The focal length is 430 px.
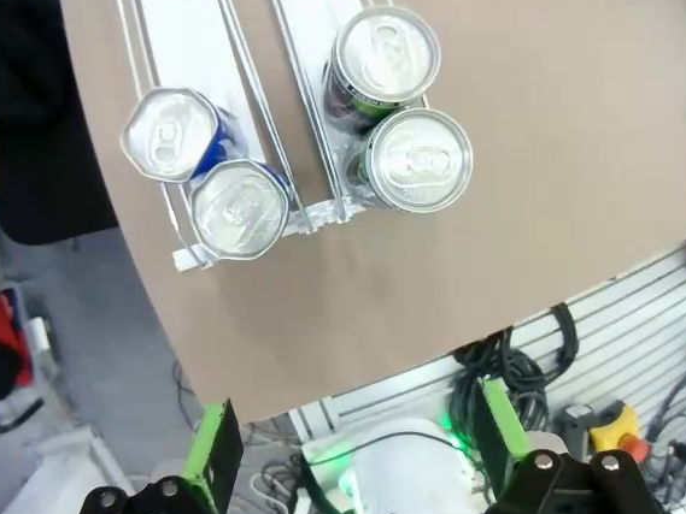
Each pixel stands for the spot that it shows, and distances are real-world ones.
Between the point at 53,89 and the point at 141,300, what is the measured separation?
736 millimetres

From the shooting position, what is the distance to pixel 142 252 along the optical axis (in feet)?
1.159

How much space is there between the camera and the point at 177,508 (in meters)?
0.086

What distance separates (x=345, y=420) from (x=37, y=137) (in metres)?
0.852

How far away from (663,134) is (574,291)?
8.48 inches

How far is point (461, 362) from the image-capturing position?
53.1 cm

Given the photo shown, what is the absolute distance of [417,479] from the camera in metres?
0.435

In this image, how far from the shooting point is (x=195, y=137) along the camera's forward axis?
0.208 meters

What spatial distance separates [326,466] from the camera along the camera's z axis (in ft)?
1.773

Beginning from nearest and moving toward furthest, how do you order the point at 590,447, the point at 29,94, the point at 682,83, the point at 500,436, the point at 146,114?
the point at 500,436 → the point at 146,114 → the point at 682,83 → the point at 590,447 → the point at 29,94

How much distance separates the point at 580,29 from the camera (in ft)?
1.172

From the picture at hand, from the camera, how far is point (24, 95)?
0.655 metres

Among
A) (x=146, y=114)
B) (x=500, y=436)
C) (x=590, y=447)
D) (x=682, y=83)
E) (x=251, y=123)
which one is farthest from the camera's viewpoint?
(x=590, y=447)

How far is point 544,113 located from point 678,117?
20.0cm

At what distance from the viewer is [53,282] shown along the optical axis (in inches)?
48.20

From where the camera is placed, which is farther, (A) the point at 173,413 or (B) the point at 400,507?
(A) the point at 173,413

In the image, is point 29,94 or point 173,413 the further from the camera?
point 173,413

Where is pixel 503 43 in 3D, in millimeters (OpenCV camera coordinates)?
(147, -200, 354)

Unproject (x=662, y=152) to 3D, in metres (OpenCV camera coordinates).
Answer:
(0.354, -0.122, 0.386)

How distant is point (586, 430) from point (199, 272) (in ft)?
1.887

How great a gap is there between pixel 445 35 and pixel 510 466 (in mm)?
361

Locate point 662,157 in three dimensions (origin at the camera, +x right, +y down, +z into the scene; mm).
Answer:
(354, -117, 386)

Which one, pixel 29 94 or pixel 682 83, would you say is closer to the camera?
pixel 682 83
